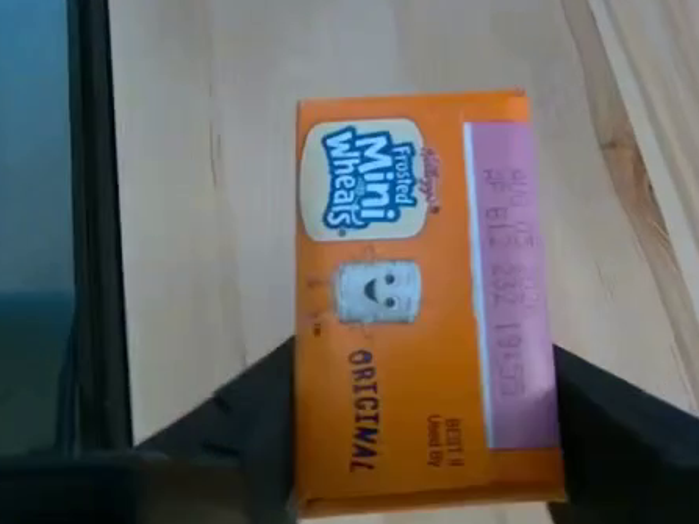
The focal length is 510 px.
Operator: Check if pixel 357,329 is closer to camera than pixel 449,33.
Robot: Yes.
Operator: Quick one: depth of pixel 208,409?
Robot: 7.1 cm.
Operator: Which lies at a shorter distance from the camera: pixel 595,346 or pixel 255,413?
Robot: Pixel 255,413.
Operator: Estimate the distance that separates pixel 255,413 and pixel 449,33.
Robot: 21.1 cm.
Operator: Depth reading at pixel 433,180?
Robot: 8.1 cm.
